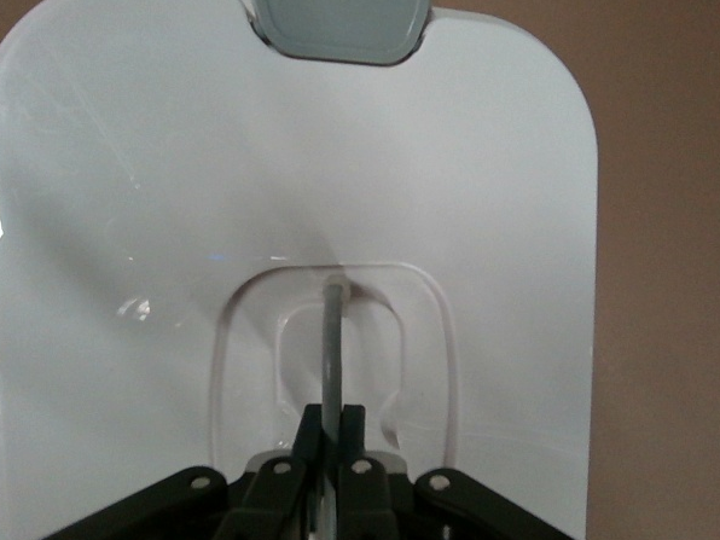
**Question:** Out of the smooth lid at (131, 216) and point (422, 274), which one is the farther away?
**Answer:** point (422, 274)

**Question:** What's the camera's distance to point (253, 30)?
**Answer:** 17.0 cm

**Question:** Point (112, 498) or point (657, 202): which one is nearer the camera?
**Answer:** point (112, 498)

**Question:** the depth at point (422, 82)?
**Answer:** 18.6 cm

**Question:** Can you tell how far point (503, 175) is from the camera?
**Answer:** 19.4 cm

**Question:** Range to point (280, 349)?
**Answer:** 18.0 cm

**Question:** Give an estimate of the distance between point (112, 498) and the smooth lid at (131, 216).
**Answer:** 10.2 cm

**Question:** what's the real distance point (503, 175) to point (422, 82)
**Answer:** 5.0 cm

